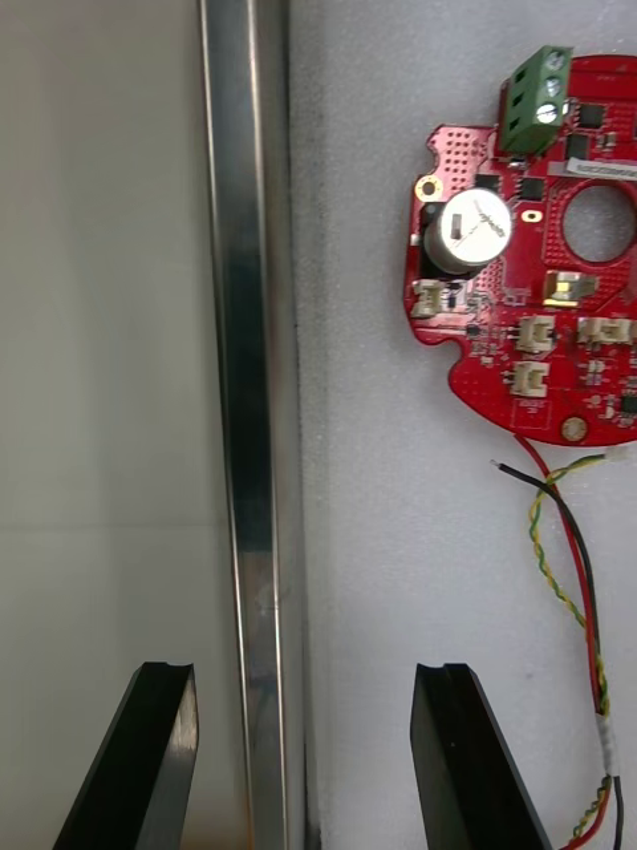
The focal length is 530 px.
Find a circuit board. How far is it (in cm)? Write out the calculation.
Pixel: (536, 338)
Edges: (520, 67), (520, 434)
Span in pixels = 434 - 67 = 367 px
Physical span ≈ 8.2 cm
Distance = focal length * physical span / span in pixels = 530 * 8.2 / 367 = 11.8 cm
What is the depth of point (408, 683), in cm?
17.1
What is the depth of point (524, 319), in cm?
12.2
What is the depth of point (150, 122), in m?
0.13
